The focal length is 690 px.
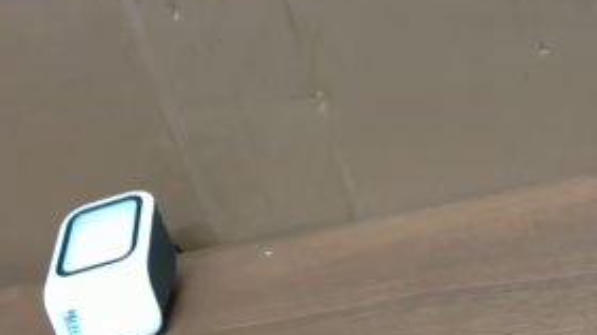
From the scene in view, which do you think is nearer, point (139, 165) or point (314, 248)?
point (314, 248)

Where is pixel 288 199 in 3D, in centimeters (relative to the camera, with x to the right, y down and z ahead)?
(-0.8, 3.2, 67.7)

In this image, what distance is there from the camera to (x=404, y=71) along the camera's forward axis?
0.60 meters

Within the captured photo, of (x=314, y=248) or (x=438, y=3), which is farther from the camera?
(x=314, y=248)

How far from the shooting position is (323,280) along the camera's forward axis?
56.6 centimetres

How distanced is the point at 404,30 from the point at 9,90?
1.278 feet

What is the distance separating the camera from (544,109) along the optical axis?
1.913ft

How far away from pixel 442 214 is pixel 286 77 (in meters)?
0.18

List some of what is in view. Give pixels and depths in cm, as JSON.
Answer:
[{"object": "brown cardboard wall", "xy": [529, 18], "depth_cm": 56.0}]

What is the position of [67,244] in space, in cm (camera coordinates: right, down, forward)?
(-19.6, 6.7, 60.3)

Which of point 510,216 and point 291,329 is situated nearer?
point 291,329

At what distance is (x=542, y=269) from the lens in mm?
473

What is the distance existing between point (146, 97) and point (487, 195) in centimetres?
33.0

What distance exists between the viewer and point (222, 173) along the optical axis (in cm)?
68.4

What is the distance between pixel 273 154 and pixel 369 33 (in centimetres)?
14.6

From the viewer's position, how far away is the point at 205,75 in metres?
0.65

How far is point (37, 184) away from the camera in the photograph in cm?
74.4

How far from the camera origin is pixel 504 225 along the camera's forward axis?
555 mm
